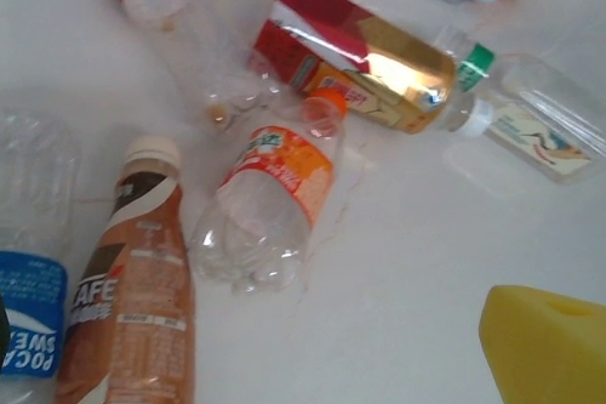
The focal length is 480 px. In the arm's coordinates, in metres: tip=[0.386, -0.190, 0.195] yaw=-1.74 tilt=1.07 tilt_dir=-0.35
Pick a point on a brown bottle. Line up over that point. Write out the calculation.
Brown bottle: at (132, 316)
Spot straight below the gripper: (153, 380)
Error right in the image ≈ -0.010 m
Error up in the image ≈ 0.025 m
Image right, in the arm's axes = (cos(yaw), sin(yaw)) = (cos(-1.74), sin(-1.74)) = (-0.168, -0.986)
Image up, in the arm's axes = (-sin(yaw), cos(yaw)) = (0.986, -0.168)
Move = error right * image right + error up * image up = -0.010 * (-0.168, -0.986) + 0.025 * (0.986, -0.168) = (0.026, 0.006) m
Goal = tip + move = (0.386, -0.190) + (0.026, 0.006) = (0.412, -0.184) m
Distance to move = sqrt(0.026^2 + 0.006^2) = 0.027 m
Lined up before moving (within 0.02 m)? 0.027 >= 0.02, so no
